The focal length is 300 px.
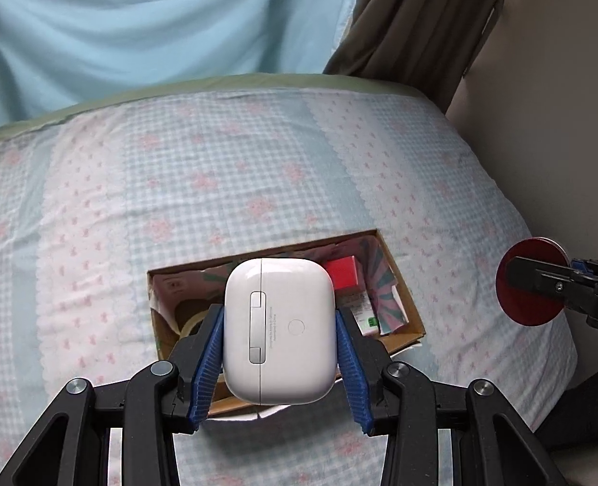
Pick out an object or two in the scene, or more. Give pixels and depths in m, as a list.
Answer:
- open cardboard box (405, 300): 0.376 m
- bed (40, 232): 0.367 m
- white earbud case (279, 329): 0.094 m

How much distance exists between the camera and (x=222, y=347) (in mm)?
98

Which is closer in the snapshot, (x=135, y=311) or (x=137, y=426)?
(x=137, y=426)

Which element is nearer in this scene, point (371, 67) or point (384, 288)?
point (384, 288)

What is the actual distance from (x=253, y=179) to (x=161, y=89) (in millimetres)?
357

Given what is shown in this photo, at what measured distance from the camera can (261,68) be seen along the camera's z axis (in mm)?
884

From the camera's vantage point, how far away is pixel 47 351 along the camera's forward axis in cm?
29.3

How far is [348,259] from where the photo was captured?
0.386 meters

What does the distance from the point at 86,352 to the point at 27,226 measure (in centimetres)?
26.7

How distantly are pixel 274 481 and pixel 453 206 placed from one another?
633 millimetres

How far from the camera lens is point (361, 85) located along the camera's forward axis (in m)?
0.761

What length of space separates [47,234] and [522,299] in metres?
0.608

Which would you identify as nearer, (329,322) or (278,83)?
(329,322)

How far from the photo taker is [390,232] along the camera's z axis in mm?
534

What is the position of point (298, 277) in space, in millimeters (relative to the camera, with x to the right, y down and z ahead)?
(0, 12, 103)

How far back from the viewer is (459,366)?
432 mm

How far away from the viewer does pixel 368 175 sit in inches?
23.16

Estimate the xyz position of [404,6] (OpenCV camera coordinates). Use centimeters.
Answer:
(30.0, -63.6, 57.3)
